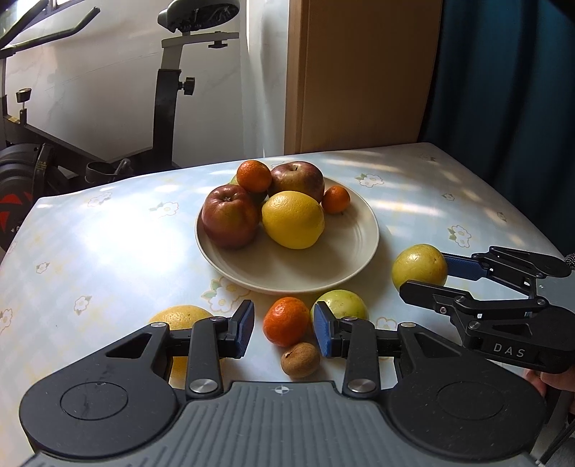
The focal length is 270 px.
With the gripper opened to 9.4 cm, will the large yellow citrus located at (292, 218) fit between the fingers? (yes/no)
yes
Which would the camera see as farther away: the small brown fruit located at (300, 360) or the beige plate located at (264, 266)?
the beige plate
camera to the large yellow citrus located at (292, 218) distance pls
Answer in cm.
about 24.5 cm
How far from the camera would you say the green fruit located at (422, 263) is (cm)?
about 18.3 cm
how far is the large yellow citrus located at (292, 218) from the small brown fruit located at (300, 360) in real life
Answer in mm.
about 126 mm
